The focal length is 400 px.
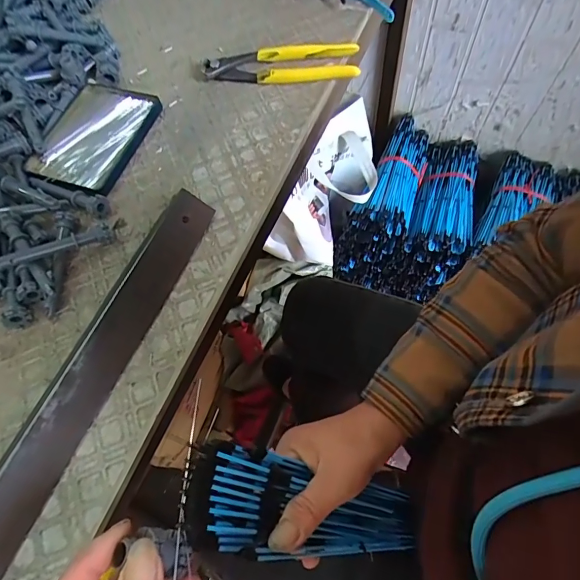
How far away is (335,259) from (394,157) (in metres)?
0.260

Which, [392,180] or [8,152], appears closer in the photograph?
[8,152]

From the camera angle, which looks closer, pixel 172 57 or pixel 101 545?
pixel 101 545

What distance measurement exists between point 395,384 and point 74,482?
0.241 metres

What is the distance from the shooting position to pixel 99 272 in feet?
1.151

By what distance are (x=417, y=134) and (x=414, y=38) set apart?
0.625 feet

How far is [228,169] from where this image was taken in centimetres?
38.5

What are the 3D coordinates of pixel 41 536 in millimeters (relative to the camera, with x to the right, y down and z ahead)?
(-167, 165, 268)

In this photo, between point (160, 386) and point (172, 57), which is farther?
point (172, 57)

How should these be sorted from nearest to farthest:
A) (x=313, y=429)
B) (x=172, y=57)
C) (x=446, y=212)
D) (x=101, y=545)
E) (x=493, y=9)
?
(x=101, y=545)
(x=313, y=429)
(x=172, y=57)
(x=493, y=9)
(x=446, y=212)

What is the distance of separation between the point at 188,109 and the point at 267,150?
0.106 metres

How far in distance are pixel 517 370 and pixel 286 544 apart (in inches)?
6.80

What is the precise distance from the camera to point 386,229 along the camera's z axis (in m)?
0.777

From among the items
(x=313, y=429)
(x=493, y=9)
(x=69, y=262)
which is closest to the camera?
(x=313, y=429)

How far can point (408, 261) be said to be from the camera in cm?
82.4

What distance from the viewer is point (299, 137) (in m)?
0.392

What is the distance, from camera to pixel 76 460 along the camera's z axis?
0.936ft

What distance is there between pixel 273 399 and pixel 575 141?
0.845m

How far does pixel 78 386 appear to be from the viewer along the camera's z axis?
0.949 ft

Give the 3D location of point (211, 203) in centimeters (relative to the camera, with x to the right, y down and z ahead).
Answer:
(-7.3, -8.0, 37.1)

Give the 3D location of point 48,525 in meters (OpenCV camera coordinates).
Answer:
(-0.163, 0.159, 0.270)

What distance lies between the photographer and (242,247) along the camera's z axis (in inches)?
13.66

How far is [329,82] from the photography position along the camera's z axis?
41.9 centimetres
